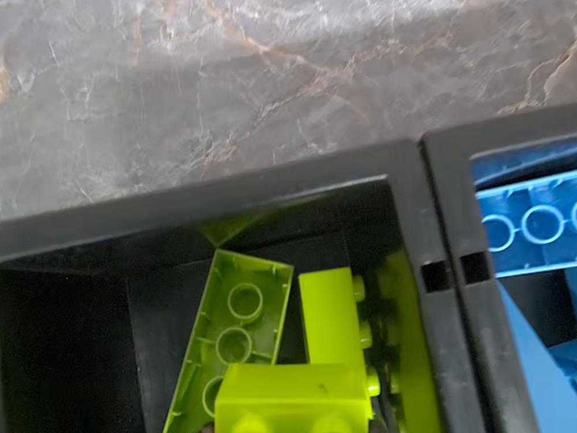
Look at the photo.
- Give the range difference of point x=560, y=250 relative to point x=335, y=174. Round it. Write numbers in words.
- Four centimetres.
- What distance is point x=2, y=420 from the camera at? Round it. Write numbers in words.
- Nine centimetres.
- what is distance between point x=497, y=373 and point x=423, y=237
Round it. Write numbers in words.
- Three centimetres.
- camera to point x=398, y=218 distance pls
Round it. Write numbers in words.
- Ten centimetres.
